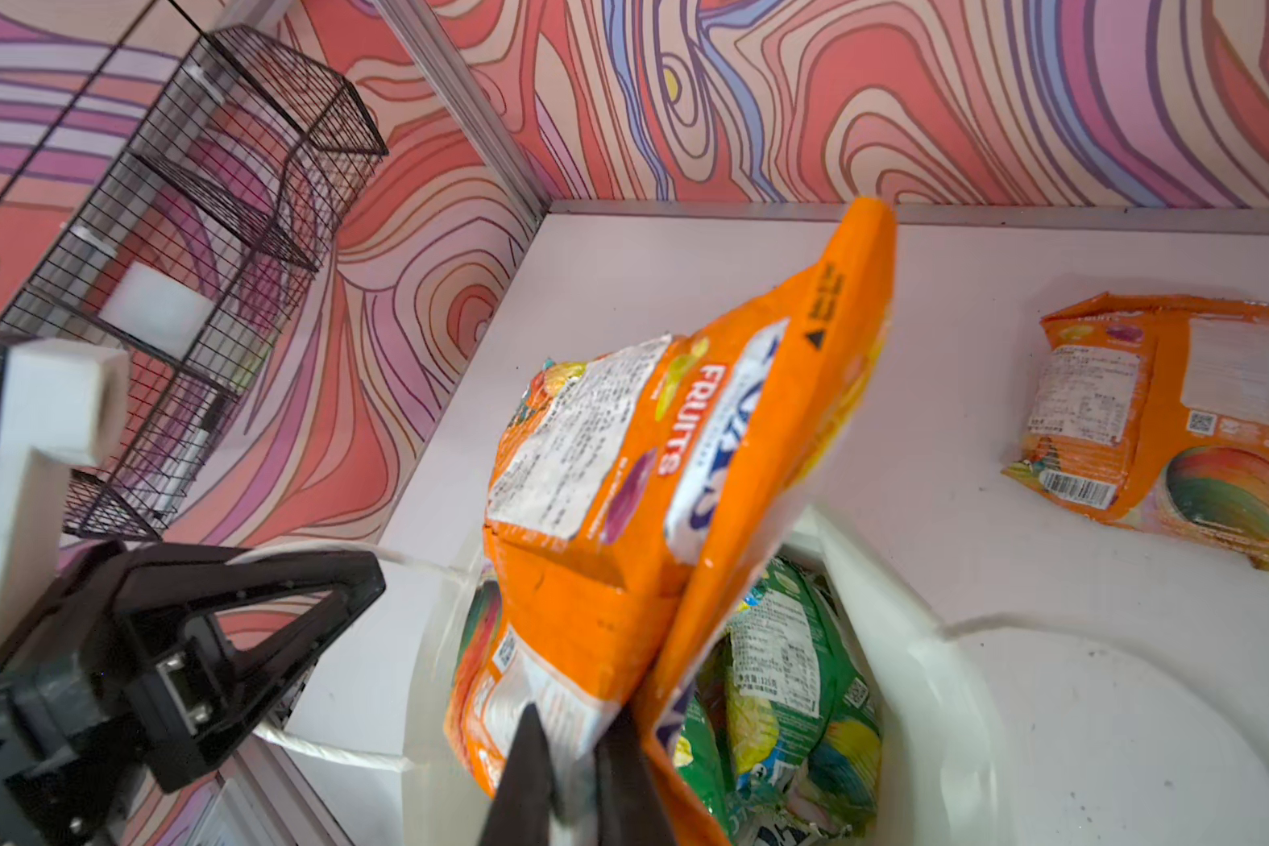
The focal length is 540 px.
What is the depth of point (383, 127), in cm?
62.6
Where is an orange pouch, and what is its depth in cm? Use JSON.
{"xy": [1158, 441], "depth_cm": 32.3}
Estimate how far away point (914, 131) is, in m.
0.471
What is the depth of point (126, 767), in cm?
17.6
